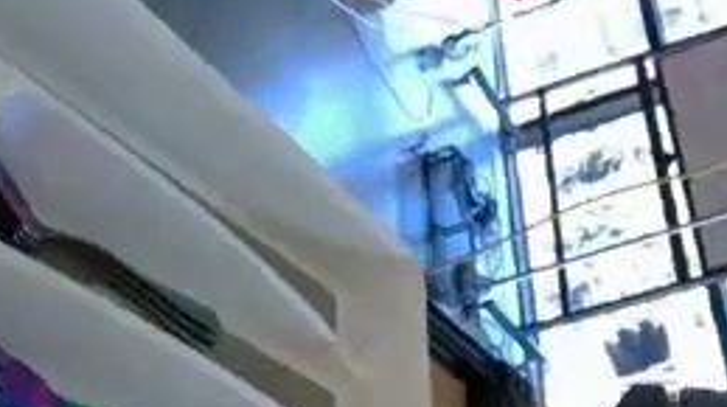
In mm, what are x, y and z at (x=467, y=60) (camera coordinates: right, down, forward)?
(440, -587, 3784)

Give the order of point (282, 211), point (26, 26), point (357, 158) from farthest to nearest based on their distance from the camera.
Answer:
1. point (357, 158)
2. point (282, 211)
3. point (26, 26)

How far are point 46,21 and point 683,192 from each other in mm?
3289

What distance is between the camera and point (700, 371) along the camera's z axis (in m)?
3.192

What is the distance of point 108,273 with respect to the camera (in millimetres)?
369

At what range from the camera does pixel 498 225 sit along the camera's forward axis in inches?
143.09

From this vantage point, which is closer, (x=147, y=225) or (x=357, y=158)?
(x=147, y=225)

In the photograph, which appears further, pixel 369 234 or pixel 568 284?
pixel 568 284

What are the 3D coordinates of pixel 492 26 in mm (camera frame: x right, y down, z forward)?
(540, -724, 3759)

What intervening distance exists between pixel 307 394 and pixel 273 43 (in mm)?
2358

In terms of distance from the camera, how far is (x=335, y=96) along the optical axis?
2995mm

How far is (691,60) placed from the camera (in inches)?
137.71

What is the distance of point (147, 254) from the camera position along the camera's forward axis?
15.01 inches

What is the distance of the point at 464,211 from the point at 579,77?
2.597 feet

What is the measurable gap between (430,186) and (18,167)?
3.125 meters

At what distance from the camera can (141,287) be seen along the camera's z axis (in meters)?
0.381

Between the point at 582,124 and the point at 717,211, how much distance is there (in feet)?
2.325

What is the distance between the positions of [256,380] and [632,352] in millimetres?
3141

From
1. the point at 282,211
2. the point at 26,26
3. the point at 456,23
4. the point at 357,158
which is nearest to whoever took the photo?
the point at 26,26

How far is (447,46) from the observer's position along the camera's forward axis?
12.364 feet

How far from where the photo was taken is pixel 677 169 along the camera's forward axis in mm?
3394

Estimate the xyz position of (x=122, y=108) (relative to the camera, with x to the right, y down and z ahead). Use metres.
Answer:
(-0.093, -0.037, 0.398)
